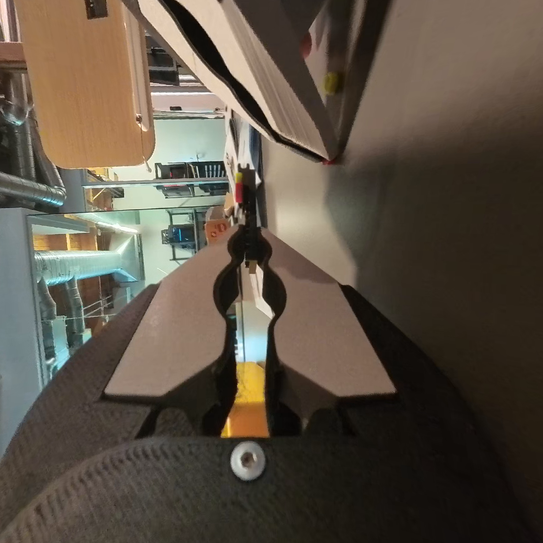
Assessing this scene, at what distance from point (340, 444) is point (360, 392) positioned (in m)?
0.02

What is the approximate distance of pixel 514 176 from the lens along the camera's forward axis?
0.183 feet

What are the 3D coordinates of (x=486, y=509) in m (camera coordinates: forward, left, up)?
(0.052, -0.035, -0.039)

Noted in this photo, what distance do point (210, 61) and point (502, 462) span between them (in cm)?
15.1

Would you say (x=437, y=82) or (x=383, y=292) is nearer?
(x=437, y=82)

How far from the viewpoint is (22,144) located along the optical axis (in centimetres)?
285.4

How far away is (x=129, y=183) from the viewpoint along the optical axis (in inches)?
149.90

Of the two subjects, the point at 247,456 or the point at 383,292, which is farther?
the point at 383,292

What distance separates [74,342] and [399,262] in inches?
196.88

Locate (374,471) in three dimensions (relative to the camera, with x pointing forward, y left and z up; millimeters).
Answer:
(52, -17, -33)

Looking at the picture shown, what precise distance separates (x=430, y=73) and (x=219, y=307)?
3.18 inches

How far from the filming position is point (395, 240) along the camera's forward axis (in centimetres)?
9.1

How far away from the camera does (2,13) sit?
2525 millimetres

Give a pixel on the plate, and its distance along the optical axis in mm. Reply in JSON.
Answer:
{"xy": [246, 209], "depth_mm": 133}

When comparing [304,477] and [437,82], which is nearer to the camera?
[304,477]

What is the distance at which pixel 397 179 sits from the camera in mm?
87

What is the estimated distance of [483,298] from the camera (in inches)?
2.54

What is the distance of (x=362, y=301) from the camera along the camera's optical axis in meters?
0.09
